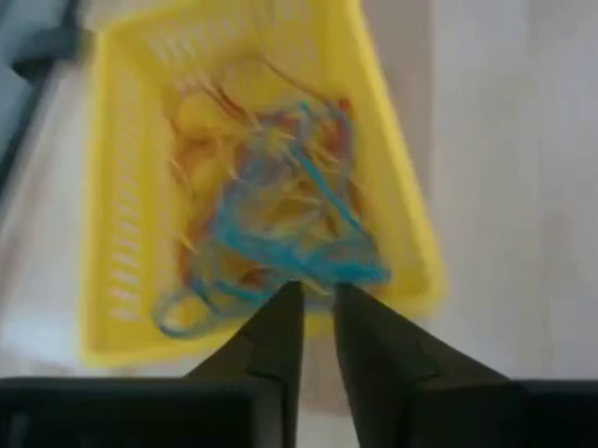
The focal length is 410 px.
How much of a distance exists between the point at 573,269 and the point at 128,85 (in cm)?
20.5

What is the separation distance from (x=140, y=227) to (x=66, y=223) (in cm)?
6.5

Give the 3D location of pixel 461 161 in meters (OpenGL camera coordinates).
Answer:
(0.071, 0.027, -0.179)

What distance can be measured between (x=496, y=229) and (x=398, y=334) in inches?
4.38

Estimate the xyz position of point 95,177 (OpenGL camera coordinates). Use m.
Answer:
(-0.082, 0.019, -0.159)

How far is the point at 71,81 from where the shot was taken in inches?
9.64

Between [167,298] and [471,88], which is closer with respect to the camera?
[167,298]

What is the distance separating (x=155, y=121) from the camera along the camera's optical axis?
0.200m

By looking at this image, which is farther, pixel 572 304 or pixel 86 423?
pixel 572 304

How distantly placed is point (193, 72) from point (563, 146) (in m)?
0.171

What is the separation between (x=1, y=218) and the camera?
21.7 centimetres

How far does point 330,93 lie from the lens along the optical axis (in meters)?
0.175

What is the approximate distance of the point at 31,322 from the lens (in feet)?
0.623

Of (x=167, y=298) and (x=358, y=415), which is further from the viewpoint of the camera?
(x=167, y=298)

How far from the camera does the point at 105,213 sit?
156 mm

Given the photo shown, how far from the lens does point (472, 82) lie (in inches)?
7.55

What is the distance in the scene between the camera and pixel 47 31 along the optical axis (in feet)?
0.839

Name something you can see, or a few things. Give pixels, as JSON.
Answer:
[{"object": "light-blue band", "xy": [304, 254]}]
